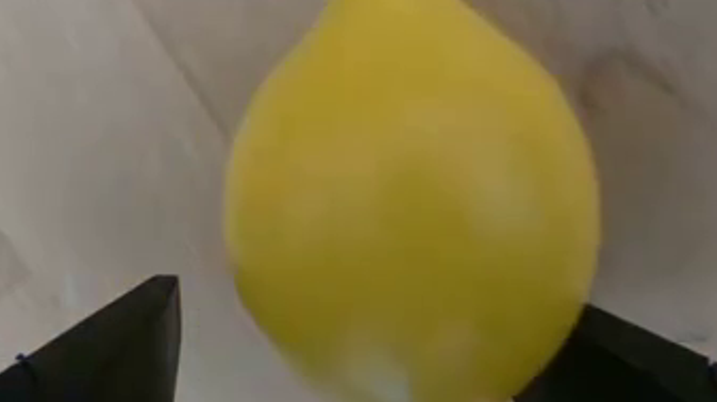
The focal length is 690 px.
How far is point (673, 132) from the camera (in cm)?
8.9
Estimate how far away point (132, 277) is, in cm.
11.4
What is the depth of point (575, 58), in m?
0.089
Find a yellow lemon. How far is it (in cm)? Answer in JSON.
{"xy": [411, 190], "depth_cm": 7.1}
